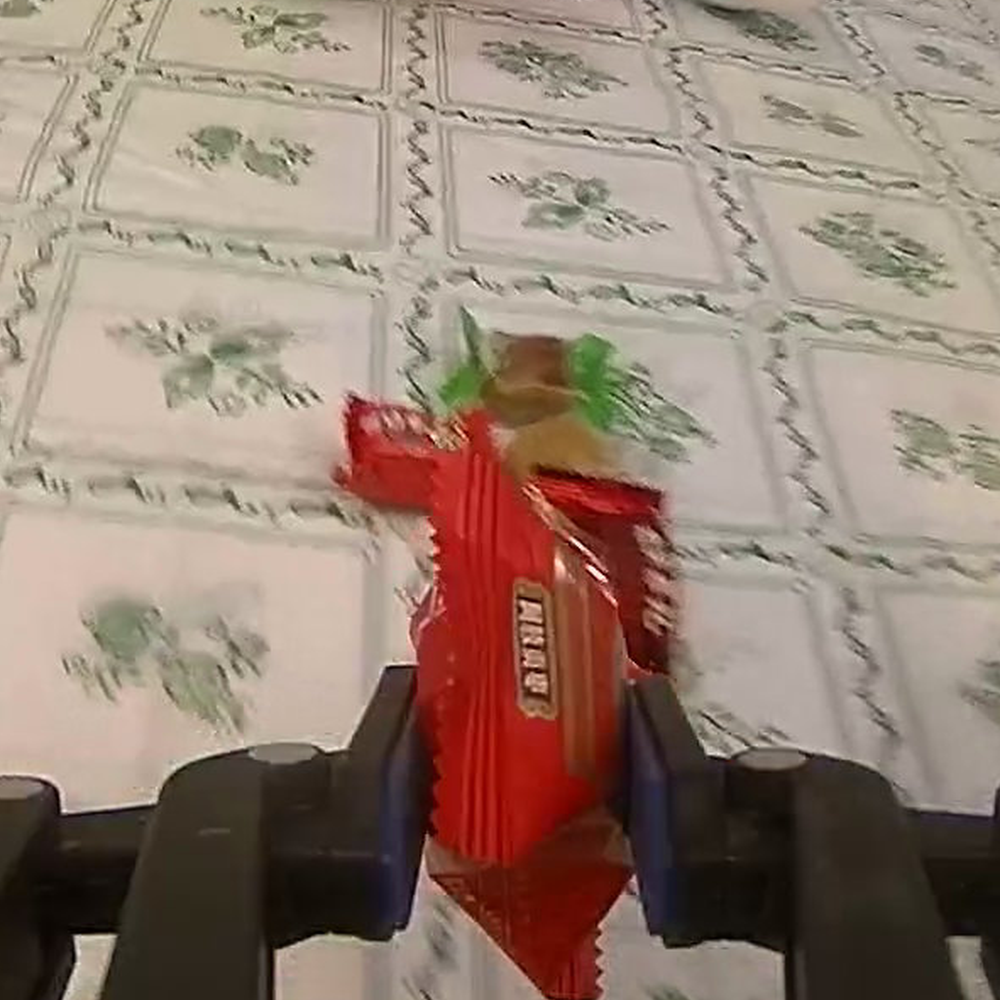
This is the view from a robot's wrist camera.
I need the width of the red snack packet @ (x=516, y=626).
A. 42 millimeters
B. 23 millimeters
B.
